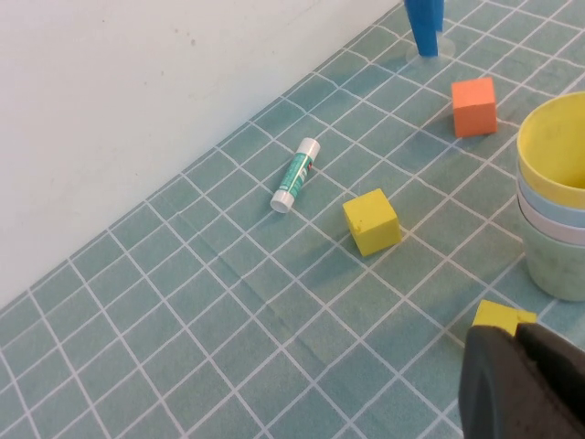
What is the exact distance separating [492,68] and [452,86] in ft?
0.270

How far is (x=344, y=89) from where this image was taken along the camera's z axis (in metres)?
0.615

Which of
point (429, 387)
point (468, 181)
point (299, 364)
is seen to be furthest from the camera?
point (468, 181)

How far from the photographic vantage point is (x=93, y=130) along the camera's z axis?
522mm

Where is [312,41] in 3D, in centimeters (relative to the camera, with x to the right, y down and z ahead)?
(2.1, -20.8, 63.4)

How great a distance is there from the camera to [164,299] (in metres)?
0.502

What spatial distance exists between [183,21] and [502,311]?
378 millimetres

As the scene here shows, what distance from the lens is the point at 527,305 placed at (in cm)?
39.9

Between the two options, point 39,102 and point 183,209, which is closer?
point 39,102

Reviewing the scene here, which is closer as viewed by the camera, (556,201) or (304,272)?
(556,201)

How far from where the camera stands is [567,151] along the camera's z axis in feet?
1.153

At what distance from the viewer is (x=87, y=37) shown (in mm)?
475

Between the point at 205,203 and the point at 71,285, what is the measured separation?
0.151 m

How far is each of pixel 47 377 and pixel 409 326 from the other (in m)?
0.313

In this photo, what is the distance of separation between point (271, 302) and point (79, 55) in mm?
267

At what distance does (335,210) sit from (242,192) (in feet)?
0.345

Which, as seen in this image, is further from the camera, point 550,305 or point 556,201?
point 550,305

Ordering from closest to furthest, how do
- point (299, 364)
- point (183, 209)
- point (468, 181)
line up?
1. point (299, 364)
2. point (468, 181)
3. point (183, 209)

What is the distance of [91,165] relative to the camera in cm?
53.9

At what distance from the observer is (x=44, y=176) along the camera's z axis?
51.4 centimetres

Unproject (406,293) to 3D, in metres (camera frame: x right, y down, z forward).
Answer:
(0.087, 0.053, 0.434)

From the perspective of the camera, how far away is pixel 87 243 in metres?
0.578

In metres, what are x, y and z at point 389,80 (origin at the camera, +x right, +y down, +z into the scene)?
(0.104, -0.156, 0.603)
